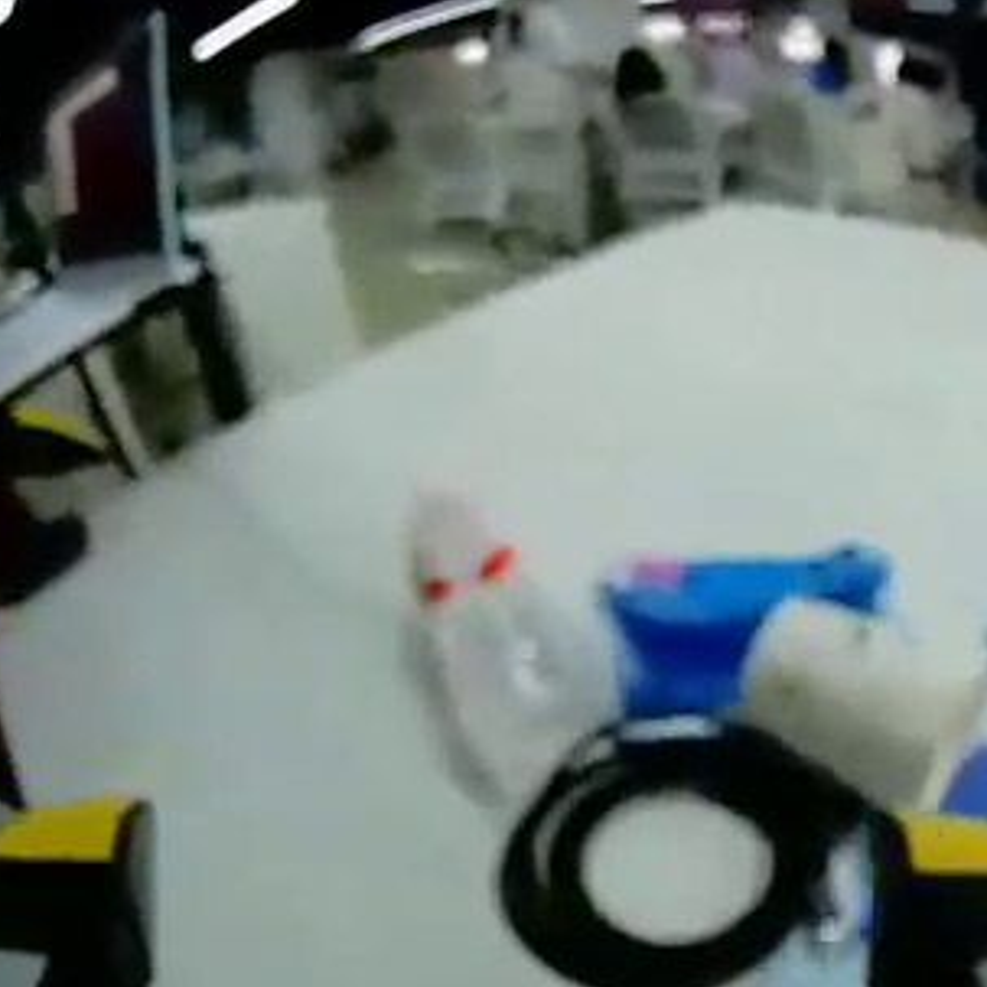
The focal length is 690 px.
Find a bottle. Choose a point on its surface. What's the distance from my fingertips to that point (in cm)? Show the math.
Where the fingertips would meet: pixel (558, 792), depth ≈ 12.8 cm
Bottle: pixel (516, 728), depth ≈ 27.8 cm
Ahead = object depth - fingertip depth = 27.8 - 12.8 = 15.0 cm
Right of the fingertips ≈ -0.5 cm
Down from the fingertips ≈ 3.5 cm
Total distance = √(ahead² + right² + down²) = √(15.0² + (-0.5)² + 3.5²) = 15.4 cm
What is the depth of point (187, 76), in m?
3.921
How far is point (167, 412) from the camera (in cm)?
198.5
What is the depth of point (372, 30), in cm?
400.0
